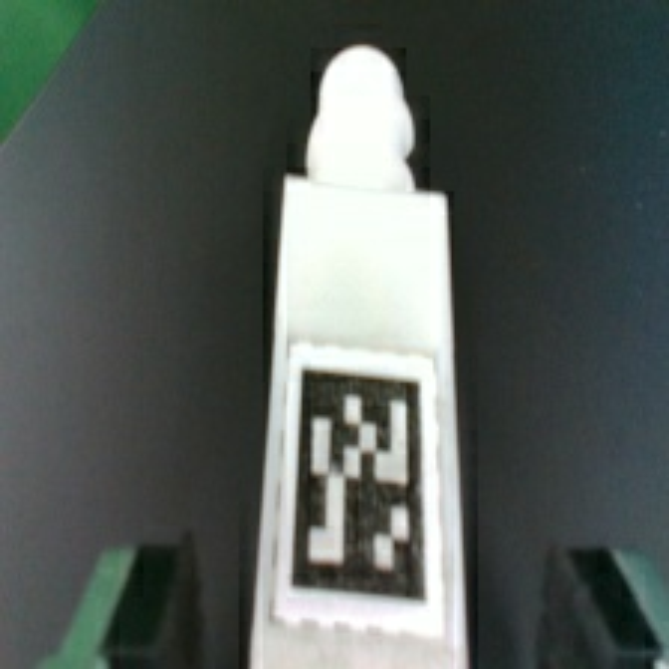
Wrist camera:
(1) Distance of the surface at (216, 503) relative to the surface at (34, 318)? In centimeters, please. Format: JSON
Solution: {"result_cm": 5.2}
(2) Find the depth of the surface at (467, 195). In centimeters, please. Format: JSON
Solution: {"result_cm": 12.9}
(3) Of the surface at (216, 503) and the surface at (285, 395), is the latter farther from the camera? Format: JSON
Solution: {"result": false}
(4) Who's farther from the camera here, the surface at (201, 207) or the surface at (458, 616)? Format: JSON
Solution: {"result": "surface at (201, 207)"}
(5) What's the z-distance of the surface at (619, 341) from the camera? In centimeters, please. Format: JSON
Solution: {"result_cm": 11.9}
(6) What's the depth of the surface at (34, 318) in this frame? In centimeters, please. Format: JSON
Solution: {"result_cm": 11.2}
